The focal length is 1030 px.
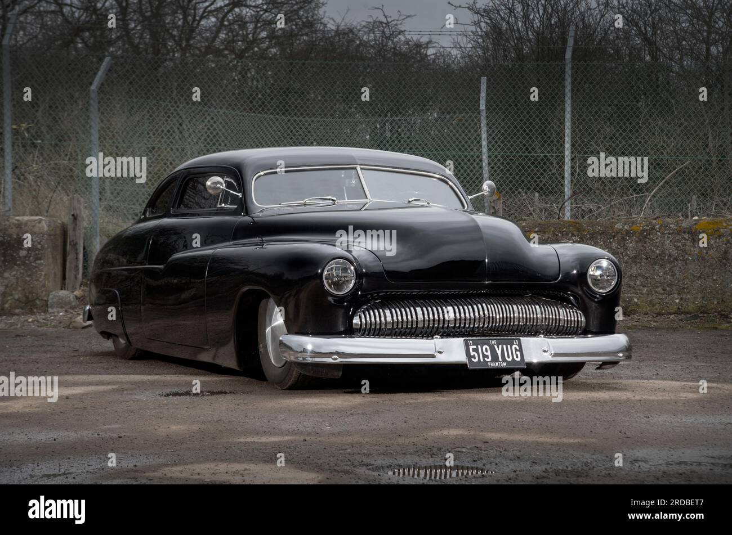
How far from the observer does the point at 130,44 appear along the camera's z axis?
20.1 m

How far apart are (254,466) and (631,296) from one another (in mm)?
7915

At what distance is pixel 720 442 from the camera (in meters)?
4.40

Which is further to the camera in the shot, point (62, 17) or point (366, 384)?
point (62, 17)

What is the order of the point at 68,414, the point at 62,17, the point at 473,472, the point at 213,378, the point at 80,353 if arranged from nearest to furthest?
the point at 473,472 → the point at 68,414 → the point at 213,378 → the point at 80,353 → the point at 62,17

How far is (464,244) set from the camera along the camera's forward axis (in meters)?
5.99

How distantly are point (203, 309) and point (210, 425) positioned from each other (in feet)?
5.82

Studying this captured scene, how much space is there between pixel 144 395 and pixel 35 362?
7.37ft

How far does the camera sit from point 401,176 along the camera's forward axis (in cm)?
734

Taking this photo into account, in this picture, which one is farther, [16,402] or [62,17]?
[62,17]

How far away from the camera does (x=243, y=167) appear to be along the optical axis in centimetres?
711

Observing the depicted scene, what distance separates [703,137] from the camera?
12.4 metres

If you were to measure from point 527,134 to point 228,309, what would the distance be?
677cm

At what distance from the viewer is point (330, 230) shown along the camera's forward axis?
6.22 m

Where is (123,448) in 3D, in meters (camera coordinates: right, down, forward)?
(-1.02, 0.76, 4.32)

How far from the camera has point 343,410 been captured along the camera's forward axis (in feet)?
17.3

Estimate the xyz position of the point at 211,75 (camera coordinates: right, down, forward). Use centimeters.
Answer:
(-193, -241, 1291)

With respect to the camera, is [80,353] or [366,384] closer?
[366,384]

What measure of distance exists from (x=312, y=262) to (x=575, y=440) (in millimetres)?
1893

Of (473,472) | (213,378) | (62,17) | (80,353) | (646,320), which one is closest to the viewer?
(473,472)

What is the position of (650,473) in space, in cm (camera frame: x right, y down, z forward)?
(103, 75, 374)

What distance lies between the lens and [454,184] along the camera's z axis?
303 inches

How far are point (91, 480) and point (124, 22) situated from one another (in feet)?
59.9
